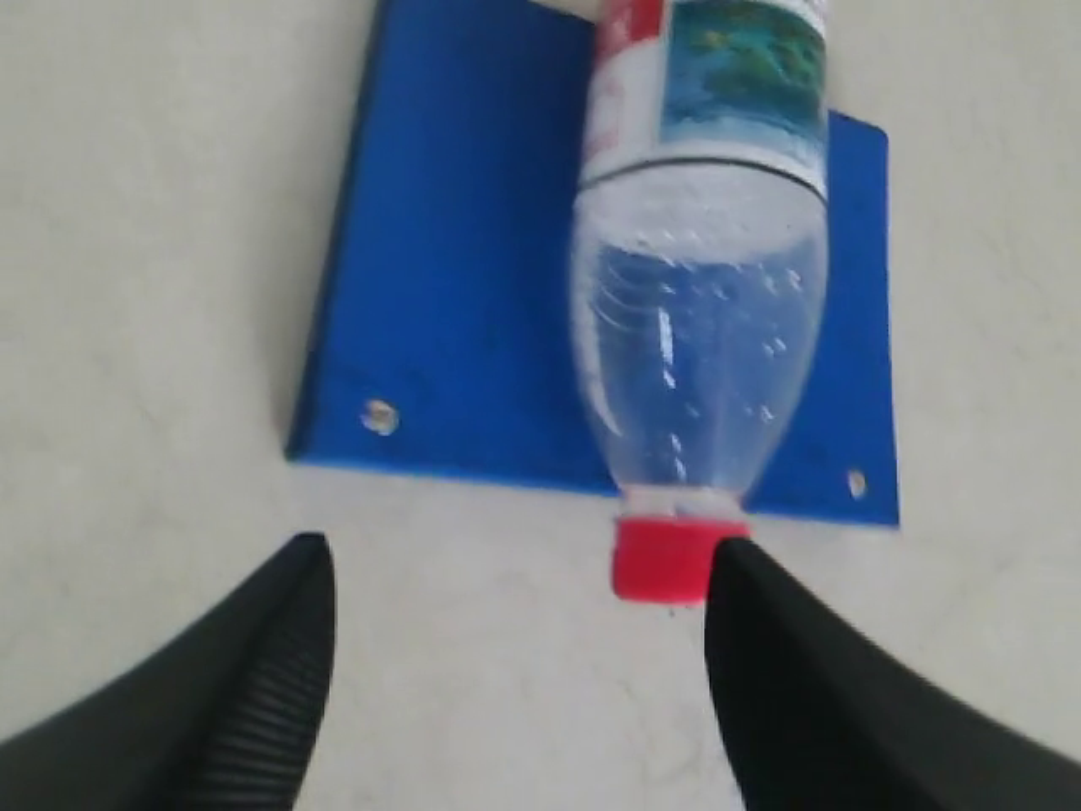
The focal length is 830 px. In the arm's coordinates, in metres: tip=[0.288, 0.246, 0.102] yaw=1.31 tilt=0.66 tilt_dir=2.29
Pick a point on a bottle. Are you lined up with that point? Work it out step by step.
Bottle: at (700, 269)
Where the gripper would land if lowered vertically: (359, 556)
Gap right in the image ~ 0.060 m
Gap up in the image ~ 0.068 m
Image right, in the arm's axes = (cos(yaw), sin(yaw)) = (cos(1.31), sin(1.31)) = (0.258, 0.966)
Image up, in the arm's axes = (-sin(yaw), cos(yaw)) = (-0.966, 0.258)
Move = gap right * image right + gap up * image up = 0.060 * (0.258, 0.966) + 0.068 * (-0.966, 0.258) = (-0.050, 0.076) m
Goal = tip + move = (0.288, 0.246) + (-0.050, 0.076) = (0.238, 0.322) m
Length of the move = sqrt((-0.050)**2 + 0.076**2) = 0.091 m
Lined up (within 0.02 m)? 0.091 >= 0.02, so no
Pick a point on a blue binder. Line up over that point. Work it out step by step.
Blue binder: at (441, 321)
Where the gripper would land if lowered vertically: (359, 556)
Gap right in the image ~ 0.015 m
Gap up in the image ~ 0.061 m
Image right, in the arm's axes = (cos(yaw), sin(yaw)) = (cos(1.31), sin(1.31)) = (0.258, 0.966)
Image up, in the arm's axes = (-sin(yaw), cos(yaw)) = (-0.966, 0.258)
Move = gap right * image right + gap up * image up = 0.015 * (0.258, 0.966) + 0.061 * (-0.966, 0.258) = (-0.055, 0.030) m
Goal = tip + move = (0.288, 0.246) + (-0.055, 0.030) = (0.233, 0.276) m
Length of the move = sqrt((-0.055)**2 + 0.030**2) = 0.063 m
Lined up before moving (within 0.02 m)? 0.063 >= 0.02, so no
